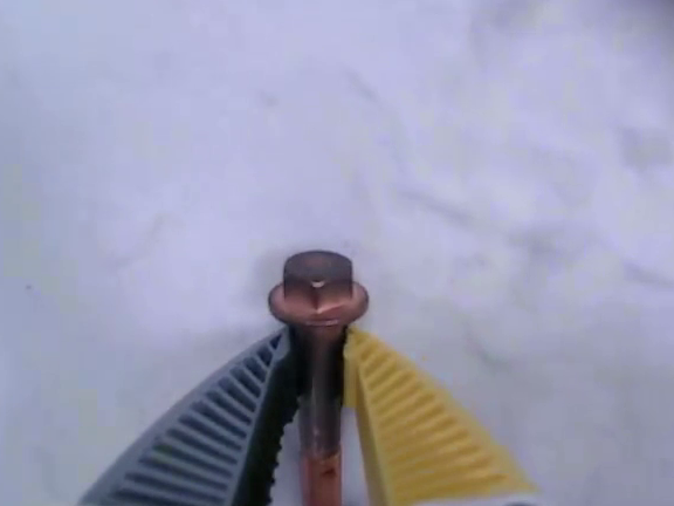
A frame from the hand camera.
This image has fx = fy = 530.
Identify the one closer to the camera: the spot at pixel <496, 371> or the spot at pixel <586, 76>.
the spot at pixel <586, 76>
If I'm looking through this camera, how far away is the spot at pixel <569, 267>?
12.1 centimeters
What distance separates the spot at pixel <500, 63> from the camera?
10.9 centimeters
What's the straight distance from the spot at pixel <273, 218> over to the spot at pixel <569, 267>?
6.9 centimeters
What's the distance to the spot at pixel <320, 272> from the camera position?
11.1 centimeters
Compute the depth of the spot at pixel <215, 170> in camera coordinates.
12.3 centimeters
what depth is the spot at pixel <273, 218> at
12.5 centimeters
